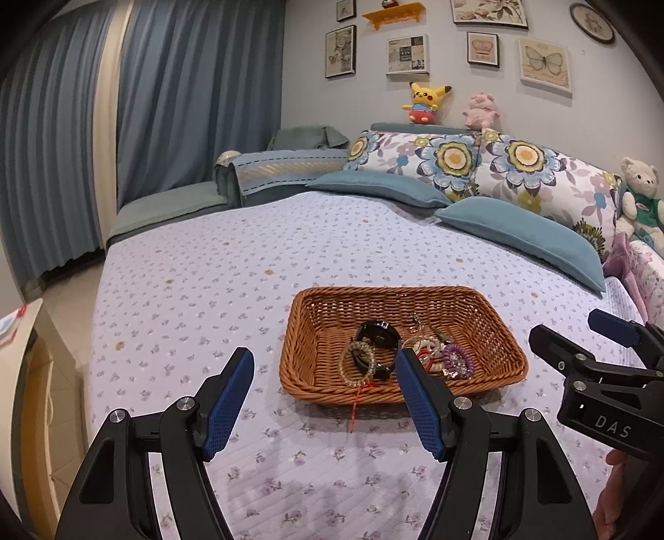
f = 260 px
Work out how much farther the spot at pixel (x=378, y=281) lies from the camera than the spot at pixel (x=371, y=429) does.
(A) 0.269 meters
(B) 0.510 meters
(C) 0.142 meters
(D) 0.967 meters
A
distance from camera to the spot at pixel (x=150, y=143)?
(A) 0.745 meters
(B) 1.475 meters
B
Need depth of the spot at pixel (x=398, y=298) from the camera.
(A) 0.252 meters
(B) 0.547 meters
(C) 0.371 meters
C
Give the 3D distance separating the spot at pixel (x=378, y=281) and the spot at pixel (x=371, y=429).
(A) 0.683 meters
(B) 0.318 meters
B
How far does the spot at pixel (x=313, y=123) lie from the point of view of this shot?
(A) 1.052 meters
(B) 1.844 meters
B
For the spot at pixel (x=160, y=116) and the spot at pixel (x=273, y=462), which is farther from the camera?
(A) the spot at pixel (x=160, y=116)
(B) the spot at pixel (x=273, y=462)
A
